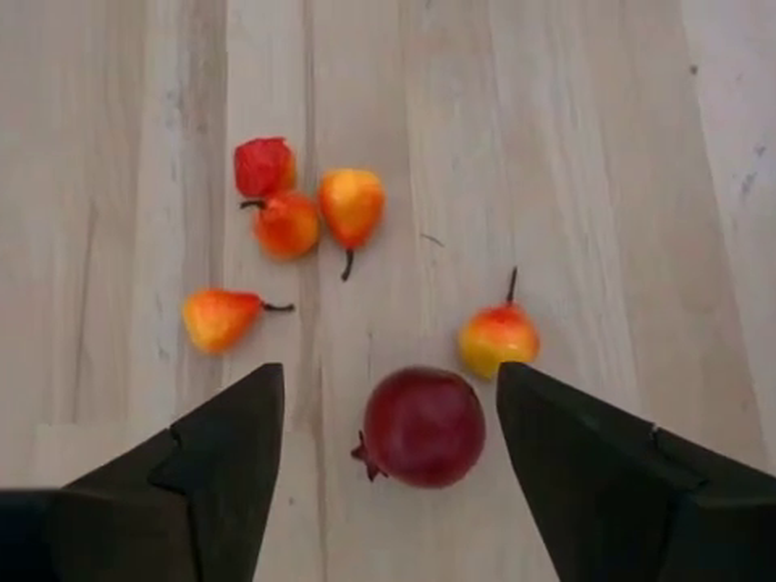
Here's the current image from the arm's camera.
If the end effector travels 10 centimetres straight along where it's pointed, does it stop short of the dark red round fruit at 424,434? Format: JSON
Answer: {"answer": false}
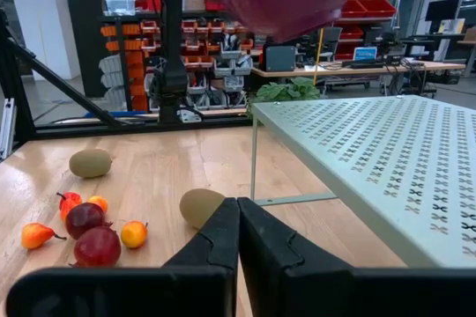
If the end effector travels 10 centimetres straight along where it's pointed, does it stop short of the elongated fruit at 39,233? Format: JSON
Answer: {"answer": true}
